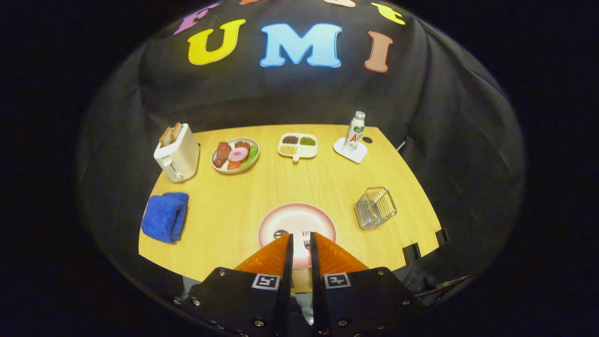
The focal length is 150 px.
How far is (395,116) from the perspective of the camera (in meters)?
0.745

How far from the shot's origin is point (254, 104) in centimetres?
61.3

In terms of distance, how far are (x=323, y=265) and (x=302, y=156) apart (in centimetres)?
50.3

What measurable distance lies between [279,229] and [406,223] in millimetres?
415

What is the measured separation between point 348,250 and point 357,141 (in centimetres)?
45.9

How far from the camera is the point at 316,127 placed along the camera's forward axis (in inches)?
30.09

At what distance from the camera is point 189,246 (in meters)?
0.276

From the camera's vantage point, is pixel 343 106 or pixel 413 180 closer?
pixel 413 180

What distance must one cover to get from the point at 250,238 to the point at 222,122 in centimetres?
64.8

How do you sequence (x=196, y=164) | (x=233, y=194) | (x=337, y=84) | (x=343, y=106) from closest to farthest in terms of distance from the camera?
(x=233, y=194), (x=196, y=164), (x=337, y=84), (x=343, y=106)

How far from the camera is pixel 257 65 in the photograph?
0.448 m

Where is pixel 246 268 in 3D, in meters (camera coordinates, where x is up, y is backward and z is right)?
(-0.075, -0.076, -0.038)

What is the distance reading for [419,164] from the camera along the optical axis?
0.708 m

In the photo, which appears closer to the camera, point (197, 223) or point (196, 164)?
point (197, 223)

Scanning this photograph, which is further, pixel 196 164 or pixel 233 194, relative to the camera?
pixel 196 164

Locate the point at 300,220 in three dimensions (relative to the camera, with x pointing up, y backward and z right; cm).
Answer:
(-15.1, -38.6, -1.0)

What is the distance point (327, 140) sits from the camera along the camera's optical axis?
2.246ft

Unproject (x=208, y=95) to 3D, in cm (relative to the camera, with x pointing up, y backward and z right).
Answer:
(40.9, -50.9, -44.7)

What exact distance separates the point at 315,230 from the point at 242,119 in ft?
2.149

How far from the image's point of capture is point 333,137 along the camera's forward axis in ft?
2.334

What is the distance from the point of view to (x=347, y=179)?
52.3 cm

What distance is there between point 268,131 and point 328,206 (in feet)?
1.616

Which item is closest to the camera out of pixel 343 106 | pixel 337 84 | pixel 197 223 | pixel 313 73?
pixel 197 223
